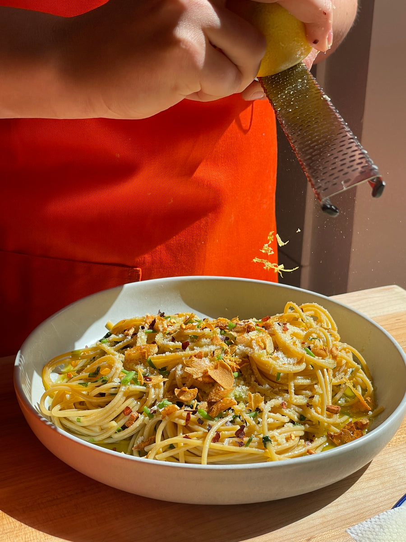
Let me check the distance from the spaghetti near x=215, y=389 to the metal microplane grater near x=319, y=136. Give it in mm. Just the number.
166
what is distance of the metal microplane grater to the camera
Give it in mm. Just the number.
487
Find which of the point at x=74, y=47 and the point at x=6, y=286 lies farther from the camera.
point at x=6, y=286
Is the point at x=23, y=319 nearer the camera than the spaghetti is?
no
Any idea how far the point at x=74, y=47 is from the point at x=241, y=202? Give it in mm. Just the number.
245
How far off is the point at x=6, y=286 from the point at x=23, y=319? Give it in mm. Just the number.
32
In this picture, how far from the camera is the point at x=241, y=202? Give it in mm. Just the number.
743
